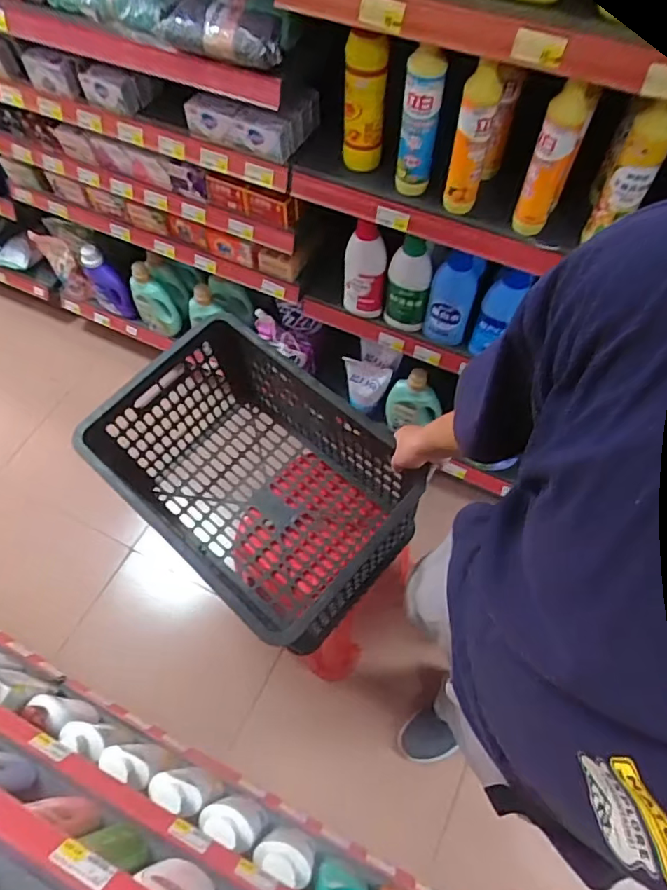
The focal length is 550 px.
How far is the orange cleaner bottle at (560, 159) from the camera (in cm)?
78.6
